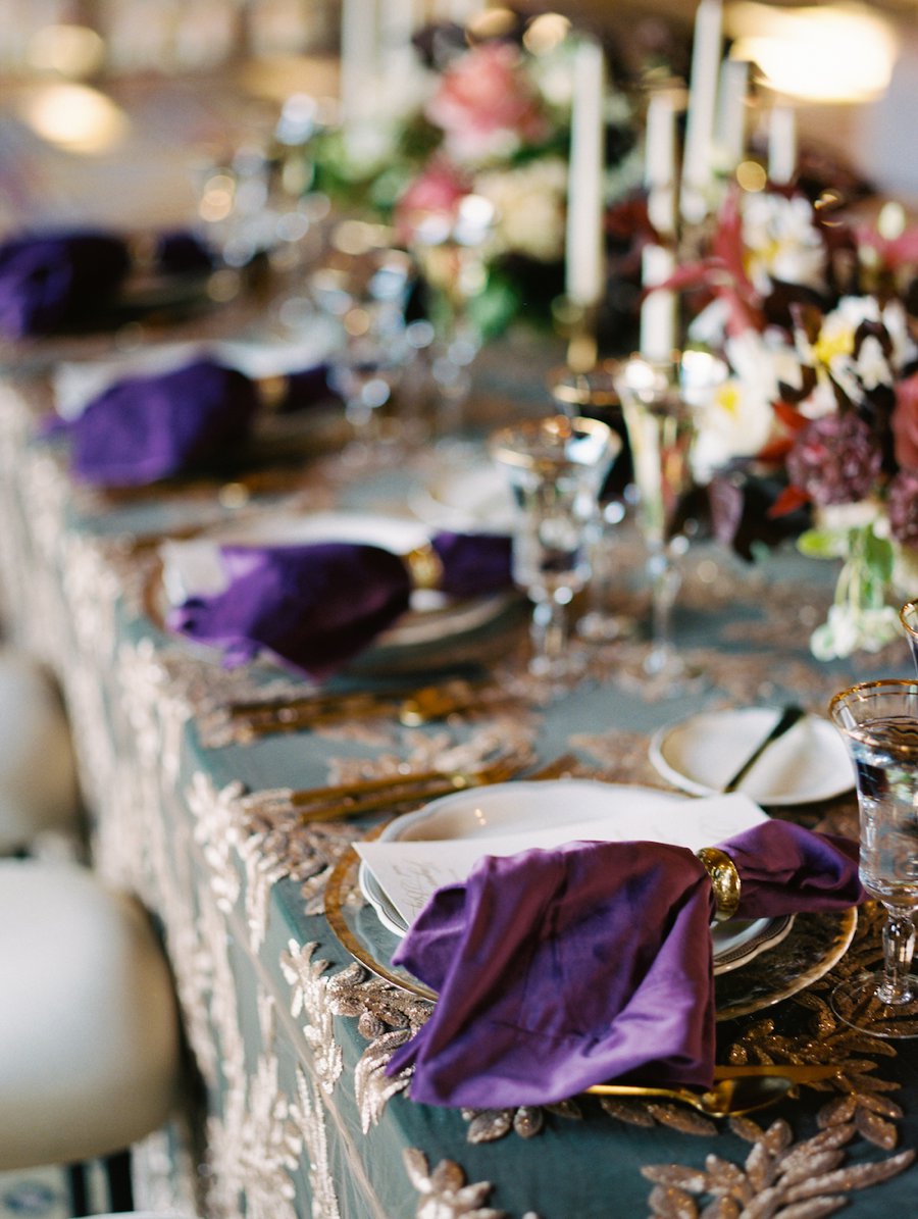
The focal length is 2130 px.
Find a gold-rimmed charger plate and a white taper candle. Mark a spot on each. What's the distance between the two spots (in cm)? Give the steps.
Gold-rimmed charger plate: at (731, 987), depth ≈ 117.2 cm
White taper candle: at (585, 180), depth ≈ 215.3 cm
Gap in the image plane ≈ 64.2 cm
Depth gap = 215.3 − 117.2 = 98.1 cm
Total distance = √(gap in the image plane² + depth gap²) = √(64.2² + 98.1²) = 117.2 cm
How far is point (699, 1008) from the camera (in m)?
1.079
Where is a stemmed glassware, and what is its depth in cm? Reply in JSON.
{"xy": [666, 483], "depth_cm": 155.2}
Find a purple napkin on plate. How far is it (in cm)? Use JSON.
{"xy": [593, 964], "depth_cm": 111.4}
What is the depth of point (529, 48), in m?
2.499
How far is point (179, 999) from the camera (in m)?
1.652
